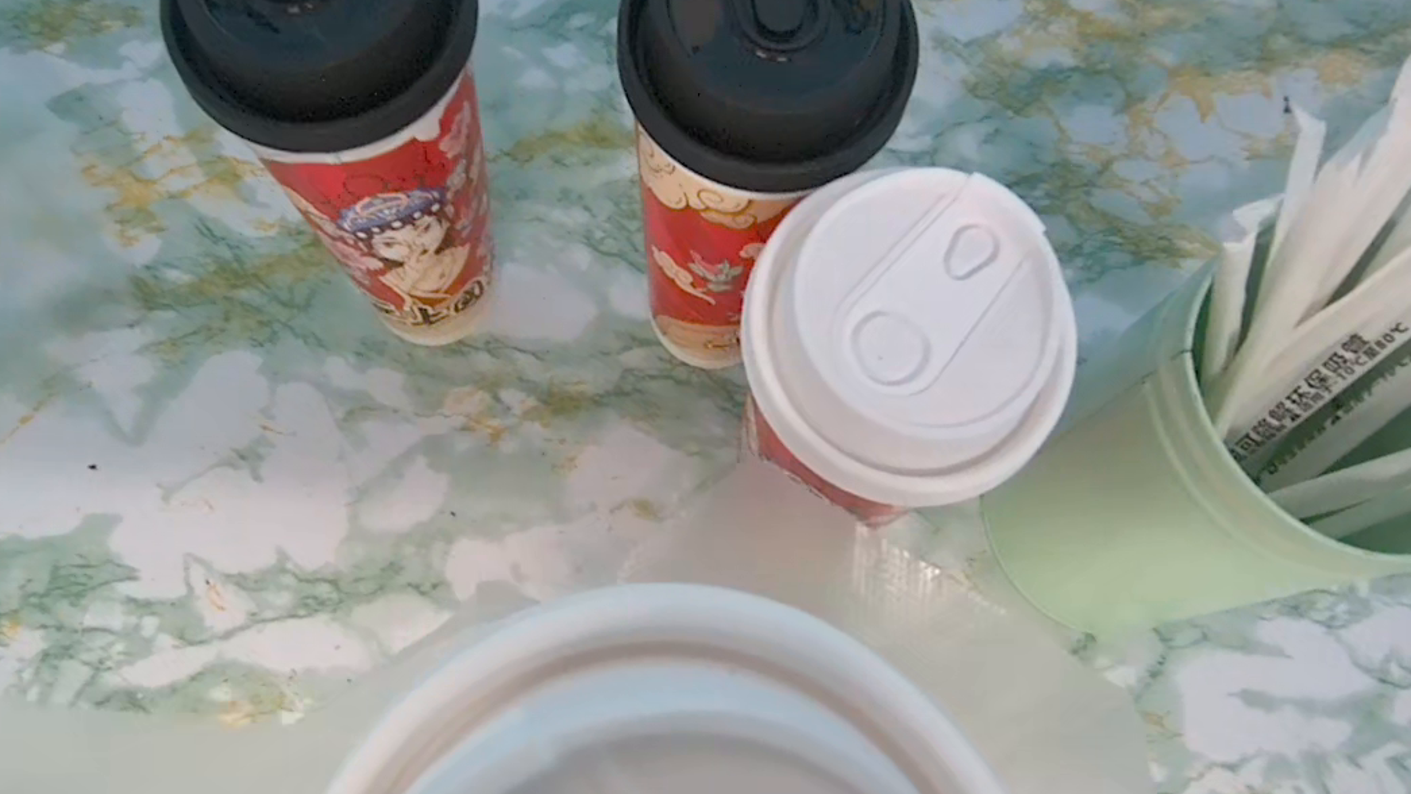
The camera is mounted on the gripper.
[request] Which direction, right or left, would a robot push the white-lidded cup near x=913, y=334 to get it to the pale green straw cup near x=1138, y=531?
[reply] right
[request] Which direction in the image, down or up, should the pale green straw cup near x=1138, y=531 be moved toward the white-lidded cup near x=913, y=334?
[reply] up
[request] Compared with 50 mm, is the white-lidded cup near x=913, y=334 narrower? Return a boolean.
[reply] false
